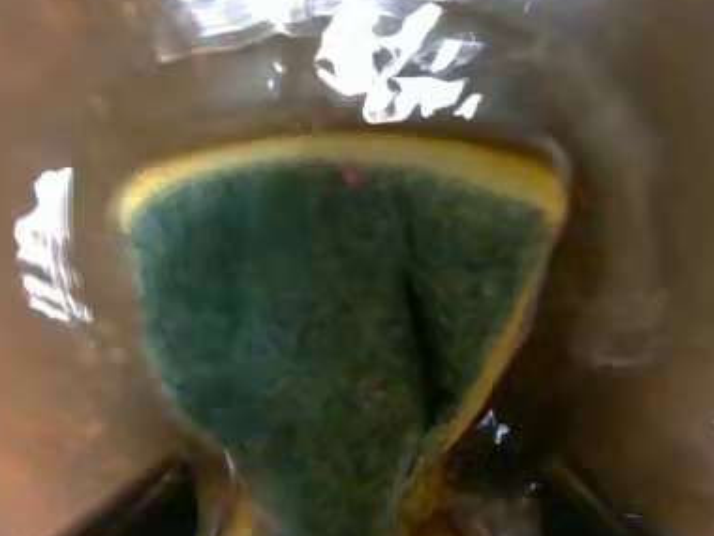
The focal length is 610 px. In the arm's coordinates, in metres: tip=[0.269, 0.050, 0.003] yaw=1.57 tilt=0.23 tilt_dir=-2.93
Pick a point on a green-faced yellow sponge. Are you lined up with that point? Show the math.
Green-faced yellow sponge: pixel (341, 249)
Spot straight below the gripper: (365, 486)
Gap right in the image ~ -0.004 m
Gap up in the image ~ 0.038 m
Image right, in the arm's axes = (cos(yaw), sin(yaw)) = (cos(1.57), sin(1.57)) = (0.001, 1.000)
Image up, in the arm's axes = (-sin(yaw), cos(yaw)) = (-1.000, 0.001)
Move = gap right * image right + gap up * image up = -0.004 * (0.001, 1.000) + 0.038 * (-1.000, 0.001) = (-0.038, -0.004) m
Goal = tip + move = (0.269, 0.050) + (-0.038, -0.004) = (0.231, 0.046) m
Distance to move = sqrt((-0.038)**2 + (-0.004)**2) = 0.038 m
Lined up (within 0.02 m)? 0.038 >= 0.02, so no
